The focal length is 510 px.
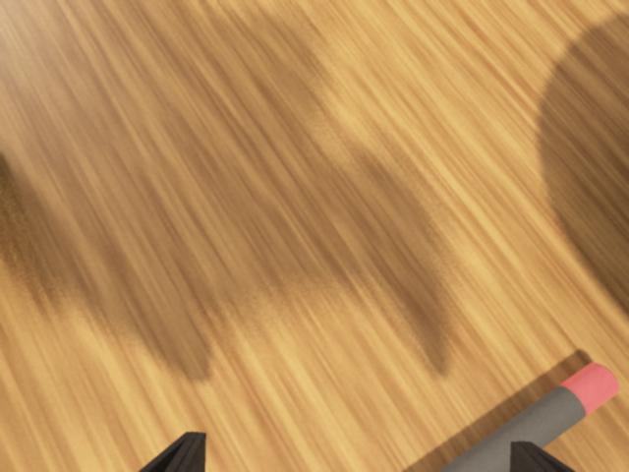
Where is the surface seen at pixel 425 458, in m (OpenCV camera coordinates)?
(0.033, 0.066, 0.152)

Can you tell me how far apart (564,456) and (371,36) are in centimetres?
16.4

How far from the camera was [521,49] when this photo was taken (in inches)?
8.26

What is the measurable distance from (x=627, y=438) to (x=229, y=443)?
0.12 m

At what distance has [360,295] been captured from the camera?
168 millimetres

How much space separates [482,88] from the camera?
201mm

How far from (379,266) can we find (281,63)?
88mm

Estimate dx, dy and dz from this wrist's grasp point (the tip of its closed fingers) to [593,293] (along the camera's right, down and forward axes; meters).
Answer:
(0.085, -0.030, 0.059)

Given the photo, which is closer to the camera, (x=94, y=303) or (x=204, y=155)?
(x=94, y=303)

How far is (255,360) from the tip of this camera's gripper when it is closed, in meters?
0.05

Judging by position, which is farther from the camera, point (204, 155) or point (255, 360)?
point (204, 155)

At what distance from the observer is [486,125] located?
0.20 meters

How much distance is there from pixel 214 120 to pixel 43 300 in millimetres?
83

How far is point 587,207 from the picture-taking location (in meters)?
0.19

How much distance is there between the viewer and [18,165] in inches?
6.83

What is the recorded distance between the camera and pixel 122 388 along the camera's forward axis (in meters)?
0.15

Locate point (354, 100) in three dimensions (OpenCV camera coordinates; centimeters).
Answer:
(1.5, -5.1, 19.4)

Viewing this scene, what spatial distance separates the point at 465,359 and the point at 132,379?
4.05 inches

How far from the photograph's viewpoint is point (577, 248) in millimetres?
180

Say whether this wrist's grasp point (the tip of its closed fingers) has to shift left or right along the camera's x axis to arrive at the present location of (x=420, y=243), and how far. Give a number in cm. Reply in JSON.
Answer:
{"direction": "right", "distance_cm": 2.7}

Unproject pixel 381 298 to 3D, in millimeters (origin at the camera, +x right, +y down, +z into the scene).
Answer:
(22, 20, 168)

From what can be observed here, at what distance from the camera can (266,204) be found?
176 millimetres

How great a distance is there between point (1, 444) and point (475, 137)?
0.601 ft
